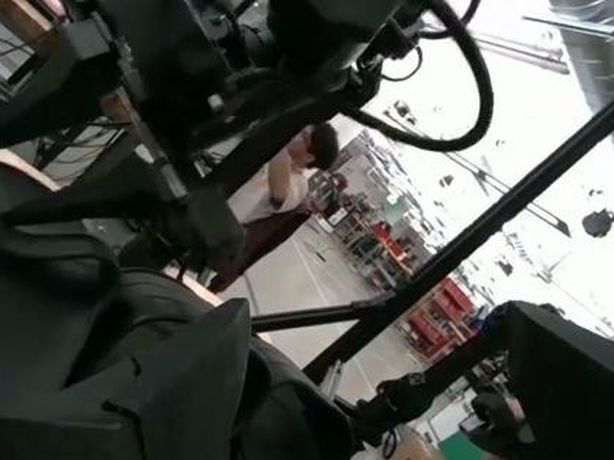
Compute the depth of the spot at pixel x=552, y=430 in camera coordinates. Answer: 0.081 metres
Distance of the spot at pixel x=176, y=382 from the lens? Answer: 0.069 metres
Tell me how far into the scene the spot at pixel x=189, y=405 sits, measured from the camera. Answer: 0.073 metres
